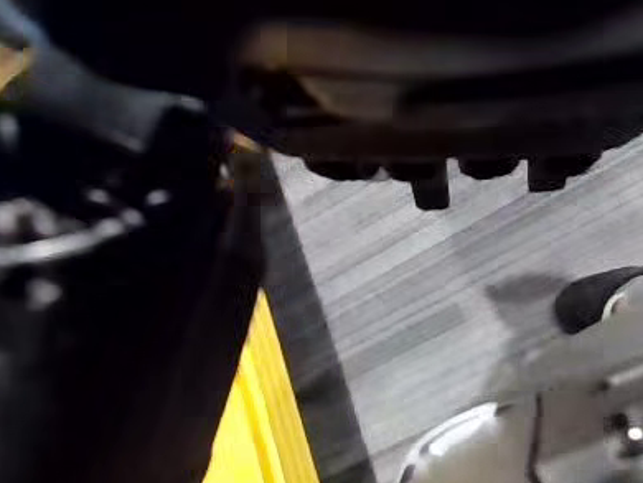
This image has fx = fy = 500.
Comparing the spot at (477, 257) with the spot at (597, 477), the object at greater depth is the spot at (477, 257).
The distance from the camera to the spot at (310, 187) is 79.4 centimetres.
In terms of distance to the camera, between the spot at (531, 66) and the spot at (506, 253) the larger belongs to the spot at (506, 253).
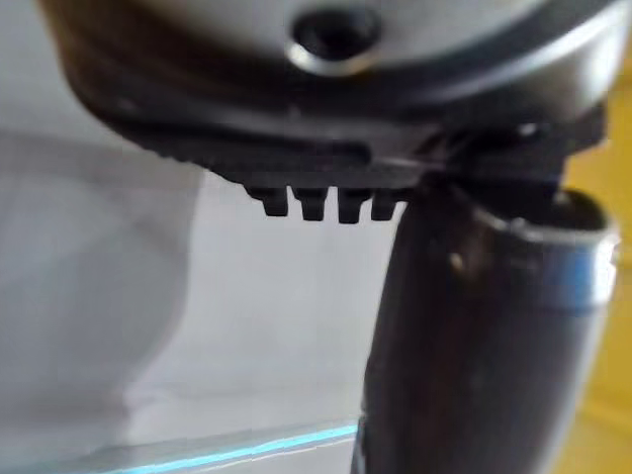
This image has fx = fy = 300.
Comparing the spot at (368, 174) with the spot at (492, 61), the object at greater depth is the spot at (368, 174).
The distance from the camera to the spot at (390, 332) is 5.9 centimetres.
